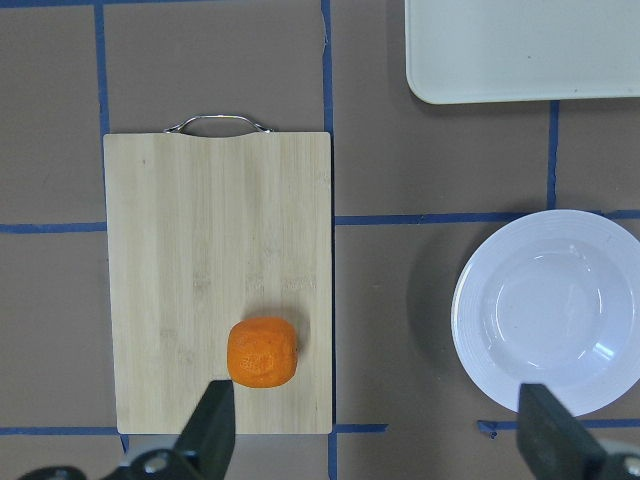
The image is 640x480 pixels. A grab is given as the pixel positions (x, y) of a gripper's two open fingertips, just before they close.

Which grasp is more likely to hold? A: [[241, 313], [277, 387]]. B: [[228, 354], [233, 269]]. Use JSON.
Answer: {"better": "A", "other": "finger_hits_object"}

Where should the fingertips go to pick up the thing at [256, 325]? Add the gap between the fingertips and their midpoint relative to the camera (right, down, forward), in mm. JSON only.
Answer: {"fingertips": [[219, 348], [306, 348]], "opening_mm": 89, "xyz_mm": [-63, 112, 472]}

